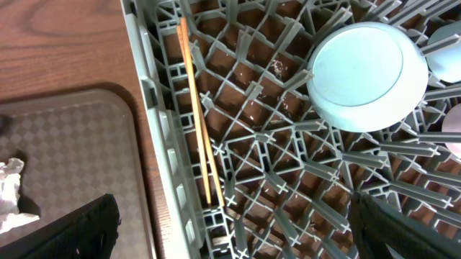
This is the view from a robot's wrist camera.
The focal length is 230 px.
Query: Would you need to slide right to line up with the white tissue seen at (13, 219)? True or false?
Result: false
Query: Distance from the jaw tips to the white tissue seen at (13, 219) along the approach axis? A rough figure will do.
Result: approximately 6 inches
